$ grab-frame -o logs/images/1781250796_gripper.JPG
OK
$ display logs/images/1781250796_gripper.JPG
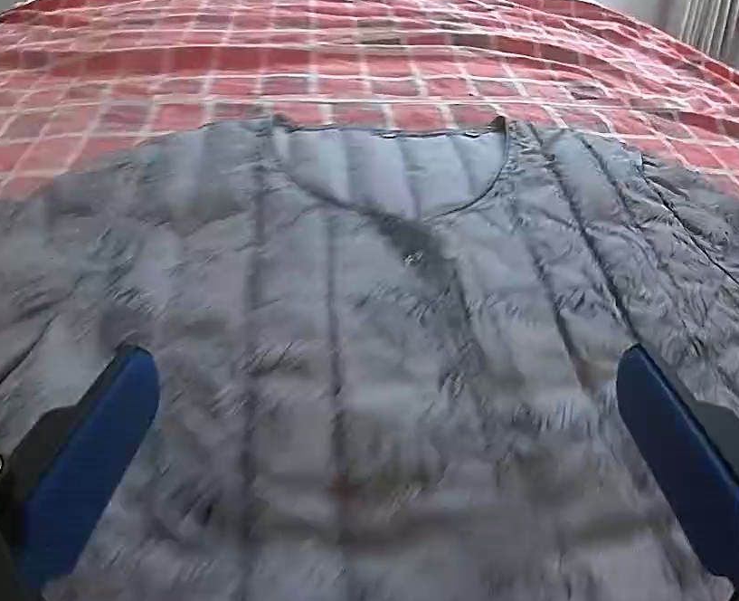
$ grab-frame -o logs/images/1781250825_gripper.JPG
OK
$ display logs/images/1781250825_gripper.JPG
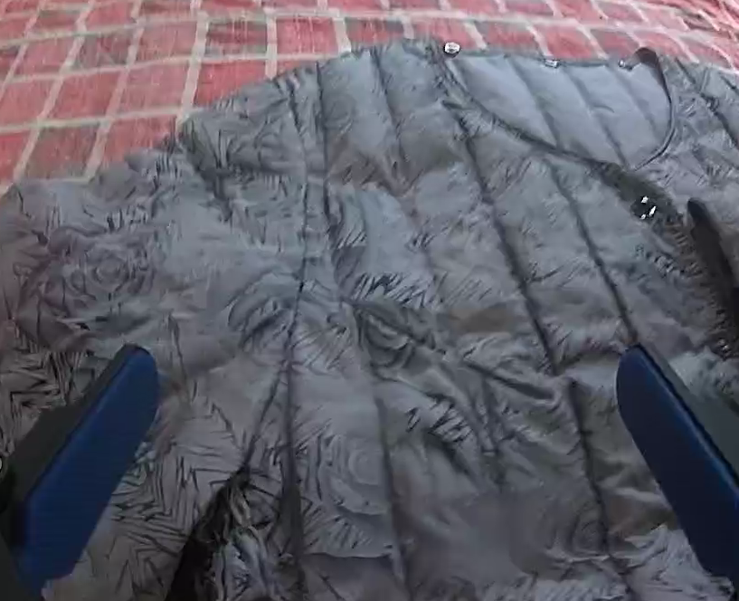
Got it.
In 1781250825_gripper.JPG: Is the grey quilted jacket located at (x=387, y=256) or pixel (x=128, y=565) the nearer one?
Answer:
Pixel (x=128, y=565)
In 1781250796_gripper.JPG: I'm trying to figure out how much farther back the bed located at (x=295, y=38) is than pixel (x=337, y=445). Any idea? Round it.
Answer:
Roughly 32cm
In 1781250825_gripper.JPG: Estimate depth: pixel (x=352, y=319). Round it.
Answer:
Roughly 21cm
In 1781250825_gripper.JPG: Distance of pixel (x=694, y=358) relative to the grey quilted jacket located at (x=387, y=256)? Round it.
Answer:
Roughly 14cm
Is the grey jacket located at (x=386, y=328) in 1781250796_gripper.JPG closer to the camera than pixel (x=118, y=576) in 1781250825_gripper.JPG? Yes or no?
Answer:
No
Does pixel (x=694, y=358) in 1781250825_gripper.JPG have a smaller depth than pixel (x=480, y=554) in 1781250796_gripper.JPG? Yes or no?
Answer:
No
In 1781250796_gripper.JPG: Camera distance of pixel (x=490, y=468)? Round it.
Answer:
Roughly 19cm
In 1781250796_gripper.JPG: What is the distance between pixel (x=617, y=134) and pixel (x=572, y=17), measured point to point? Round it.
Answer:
Roughly 36cm
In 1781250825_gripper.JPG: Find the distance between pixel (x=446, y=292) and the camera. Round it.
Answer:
Roughly 22cm
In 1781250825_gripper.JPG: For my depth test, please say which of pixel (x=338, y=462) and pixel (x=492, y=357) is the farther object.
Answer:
Pixel (x=492, y=357)
